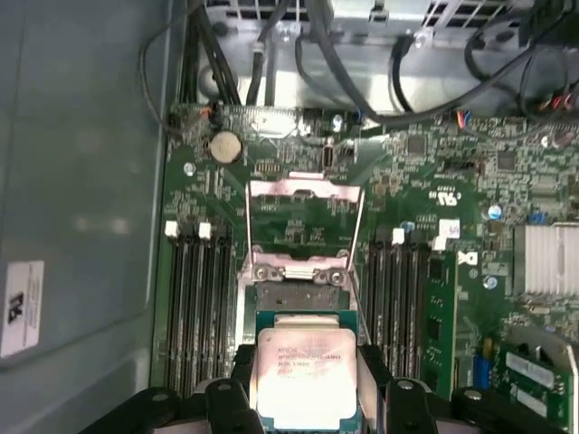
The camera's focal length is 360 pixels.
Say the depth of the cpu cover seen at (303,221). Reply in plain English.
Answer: Maybe 229 mm.
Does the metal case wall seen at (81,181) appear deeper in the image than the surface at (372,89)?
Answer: Nope
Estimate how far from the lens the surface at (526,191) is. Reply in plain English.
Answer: Somewhere near 227 mm.
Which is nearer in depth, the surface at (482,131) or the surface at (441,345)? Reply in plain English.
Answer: I'd say the surface at (441,345).
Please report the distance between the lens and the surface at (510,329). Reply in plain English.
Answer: Approximately 197 mm.
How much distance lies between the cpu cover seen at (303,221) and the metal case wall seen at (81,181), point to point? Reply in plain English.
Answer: Roughly 127 mm in a straight line.
